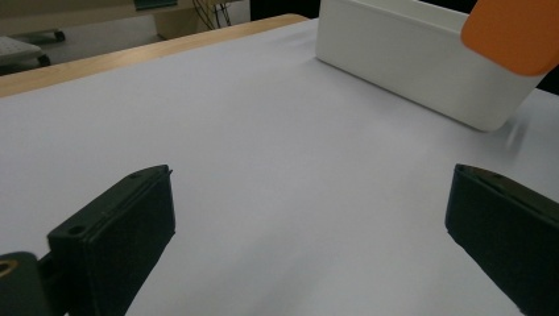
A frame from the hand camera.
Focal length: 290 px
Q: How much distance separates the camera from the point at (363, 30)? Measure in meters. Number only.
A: 0.363
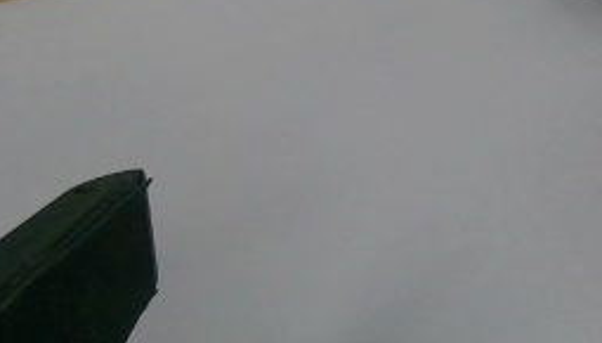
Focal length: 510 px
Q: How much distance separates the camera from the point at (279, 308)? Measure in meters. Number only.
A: 0.179
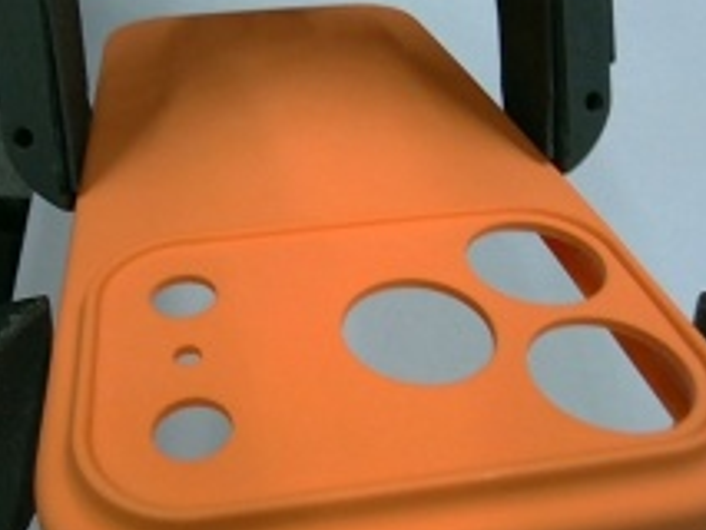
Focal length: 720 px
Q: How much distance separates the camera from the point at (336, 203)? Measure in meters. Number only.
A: 0.096
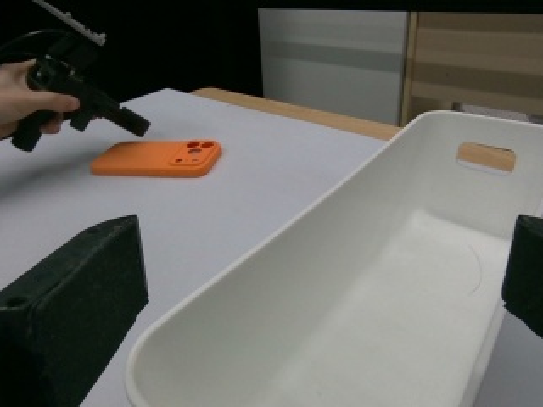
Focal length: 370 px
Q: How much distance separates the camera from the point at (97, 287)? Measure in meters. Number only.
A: 0.072
